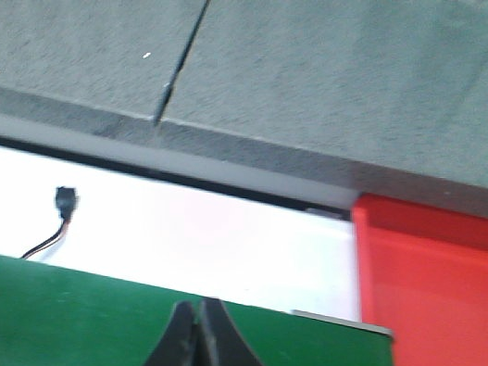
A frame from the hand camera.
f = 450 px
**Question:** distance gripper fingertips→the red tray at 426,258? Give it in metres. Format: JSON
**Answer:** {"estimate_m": 0.436}

